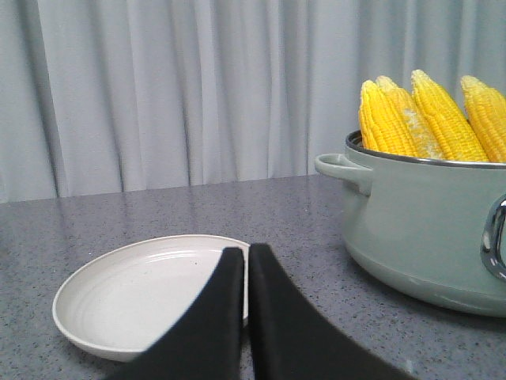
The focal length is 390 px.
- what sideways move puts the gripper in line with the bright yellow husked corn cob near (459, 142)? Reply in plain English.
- Taken left-right from the claw, the bright yellow husked corn cob near (459, 142) is located 23.7 centimeters right.
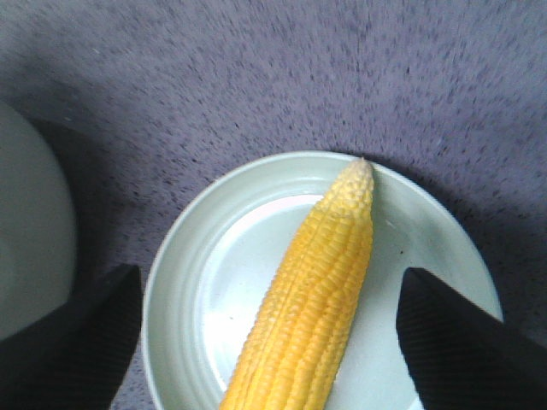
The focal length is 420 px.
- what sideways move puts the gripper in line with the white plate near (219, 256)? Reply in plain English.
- Taken left-right from the claw, the white plate near (219, 256) is located 3.3 centimeters left.
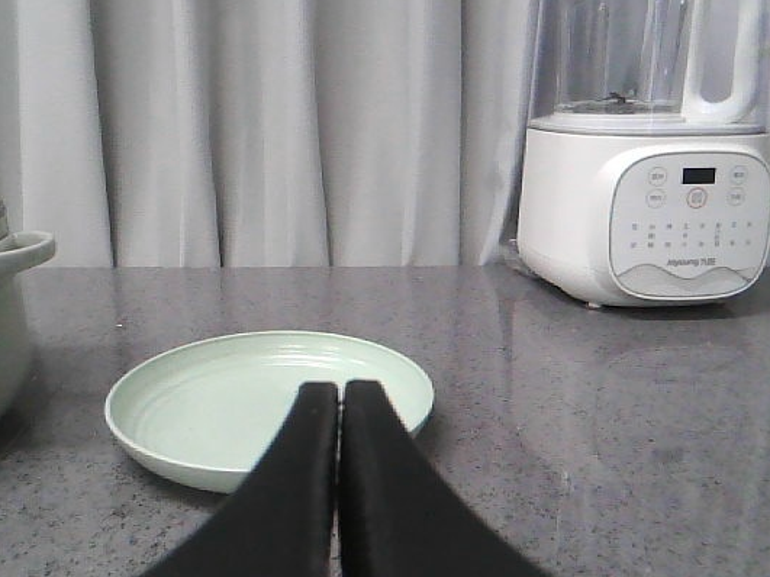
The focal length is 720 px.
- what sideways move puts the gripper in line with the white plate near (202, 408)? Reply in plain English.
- Taken left-right from the claw, the white plate near (202, 408) is located 8.6 centimeters left.
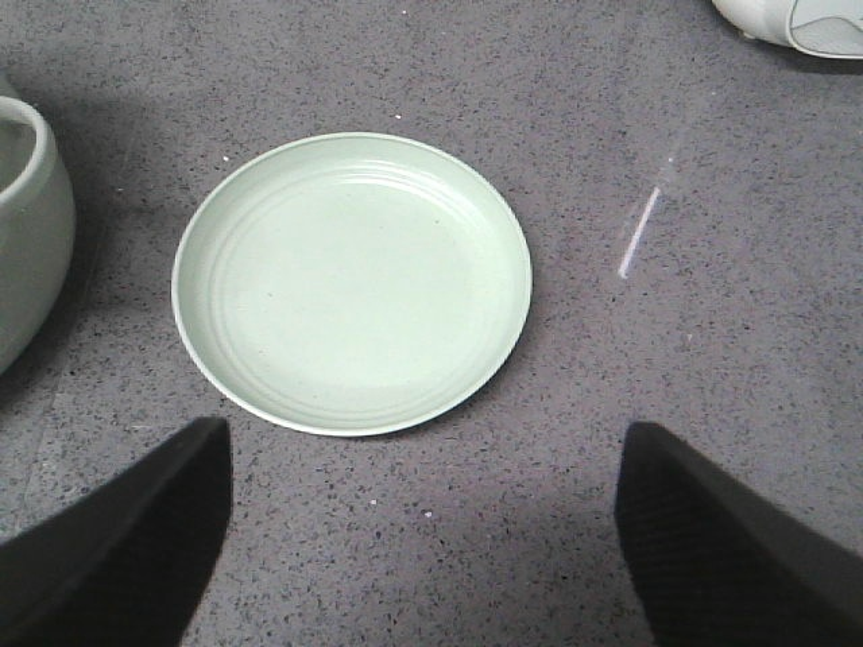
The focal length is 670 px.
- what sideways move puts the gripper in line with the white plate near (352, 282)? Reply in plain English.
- Taken left-right from the claw, the white plate near (352, 282) is located 4.4 centimeters left.
